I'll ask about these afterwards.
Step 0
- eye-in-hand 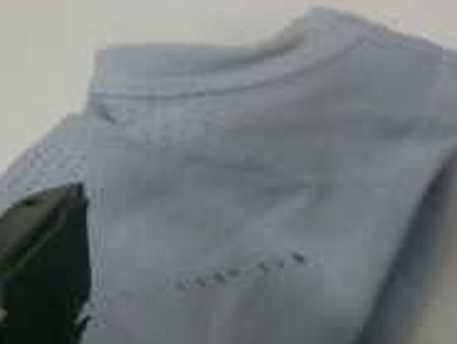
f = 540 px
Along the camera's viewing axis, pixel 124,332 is 14.8 cm out.
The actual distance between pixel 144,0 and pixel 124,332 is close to 14.9 cm.
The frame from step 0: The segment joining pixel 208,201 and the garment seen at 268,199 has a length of 1.8 cm.
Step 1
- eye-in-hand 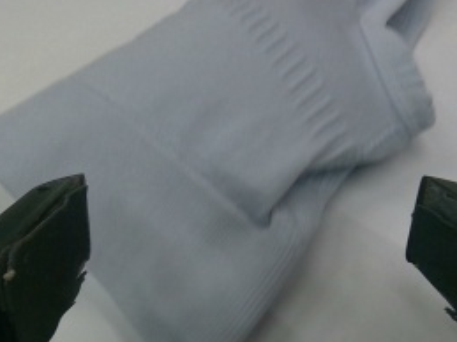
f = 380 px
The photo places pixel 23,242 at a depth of 6.5 cm.
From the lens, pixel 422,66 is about 23.4 cm away.
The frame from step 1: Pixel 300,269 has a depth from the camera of 15.2 cm.
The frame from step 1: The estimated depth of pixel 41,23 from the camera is 31.1 cm.
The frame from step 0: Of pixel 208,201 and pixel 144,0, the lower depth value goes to pixel 208,201.
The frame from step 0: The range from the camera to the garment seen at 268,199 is 16.2 cm.
